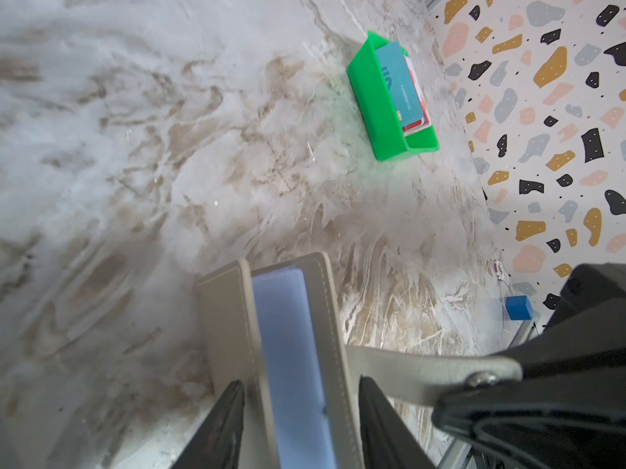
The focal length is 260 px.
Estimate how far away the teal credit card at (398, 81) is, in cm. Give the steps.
Physical size ≈ 8.8 cm
Edges: (386, 45), (413, 122)
Size in the image = √((413 − 386)² + (122 − 45)²) = 82 px
Distance = focal length × physical size ÷ size in the image = 260 × 8.8 ÷ 82 = 27.9 cm
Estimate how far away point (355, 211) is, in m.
0.265
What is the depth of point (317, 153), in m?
0.248
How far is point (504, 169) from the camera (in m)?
0.583
